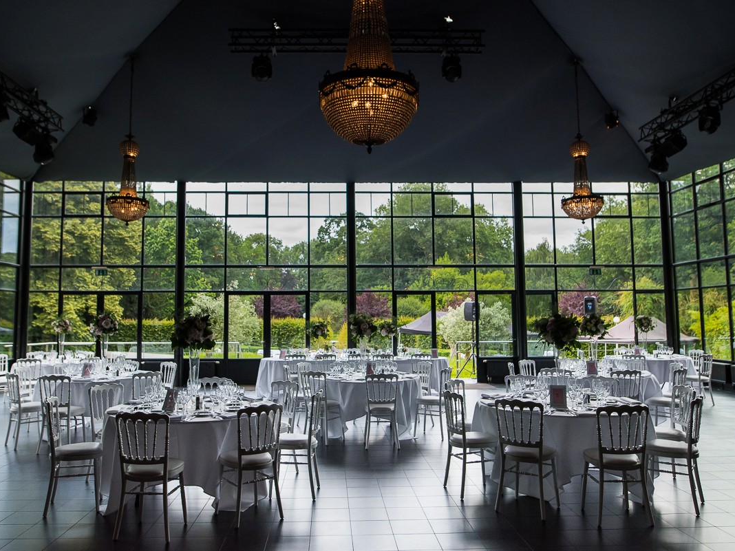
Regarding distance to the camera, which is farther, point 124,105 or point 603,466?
point 124,105

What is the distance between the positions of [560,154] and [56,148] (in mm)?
11895

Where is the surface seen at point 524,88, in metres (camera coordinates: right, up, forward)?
(3.38, 4.05, 11.70)

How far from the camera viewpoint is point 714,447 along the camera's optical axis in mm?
7304

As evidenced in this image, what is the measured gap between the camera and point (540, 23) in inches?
433

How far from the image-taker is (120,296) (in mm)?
13328

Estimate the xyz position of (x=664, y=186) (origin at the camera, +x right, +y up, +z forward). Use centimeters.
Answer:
(771, 231, 1416)

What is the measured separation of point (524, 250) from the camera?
13751mm

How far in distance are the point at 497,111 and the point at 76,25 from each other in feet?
27.5

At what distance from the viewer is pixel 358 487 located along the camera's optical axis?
561cm

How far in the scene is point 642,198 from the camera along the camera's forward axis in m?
14.2

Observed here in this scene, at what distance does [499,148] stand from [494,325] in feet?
14.4

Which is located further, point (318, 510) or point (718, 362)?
point (718, 362)

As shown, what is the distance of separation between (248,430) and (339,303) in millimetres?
8449

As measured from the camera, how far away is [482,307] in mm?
13772

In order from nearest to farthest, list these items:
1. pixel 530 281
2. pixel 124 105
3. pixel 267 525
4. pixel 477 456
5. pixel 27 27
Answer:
1. pixel 267 525
2. pixel 477 456
3. pixel 27 27
4. pixel 124 105
5. pixel 530 281

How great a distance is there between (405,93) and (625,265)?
38.5ft

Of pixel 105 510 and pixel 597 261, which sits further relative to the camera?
pixel 597 261

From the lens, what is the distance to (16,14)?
800 cm

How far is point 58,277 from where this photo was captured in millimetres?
13289

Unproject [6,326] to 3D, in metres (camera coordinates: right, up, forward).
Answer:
(-8.65, -1.22, 12.65)

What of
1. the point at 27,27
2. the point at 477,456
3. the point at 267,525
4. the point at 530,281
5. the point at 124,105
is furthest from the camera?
the point at 530,281

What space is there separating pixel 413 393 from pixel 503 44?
7.38 meters
